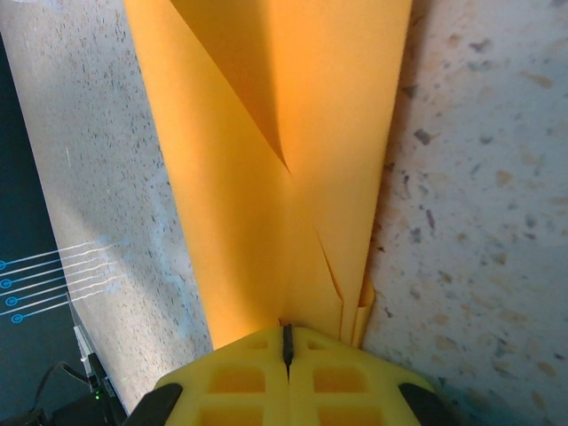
approach-axis distance from fingertips to the folded orange paper at pixel 266,159 = 1.1 cm
shift to point the fingers at the folded orange paper at pixel 266,159 = 0.6 cm to the left; 4.8 cm up
